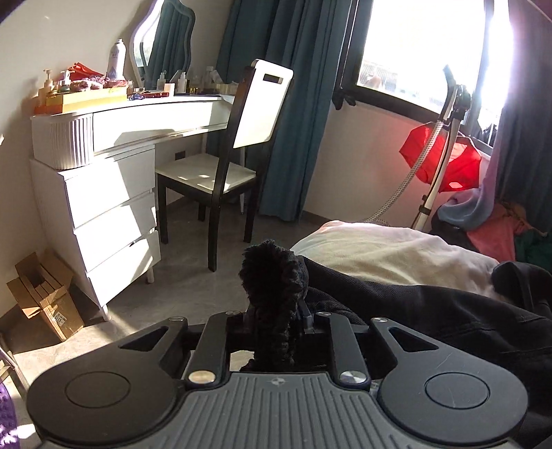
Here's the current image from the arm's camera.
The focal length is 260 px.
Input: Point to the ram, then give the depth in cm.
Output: I can't see the ram here.
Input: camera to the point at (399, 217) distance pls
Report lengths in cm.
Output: It's 144.4 cm away.
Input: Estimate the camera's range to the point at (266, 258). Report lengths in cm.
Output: Roughly 10.1 cm.
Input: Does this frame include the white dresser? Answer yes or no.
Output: Yes.
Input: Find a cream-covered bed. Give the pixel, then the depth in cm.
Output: (379, 249), 34.0 cm
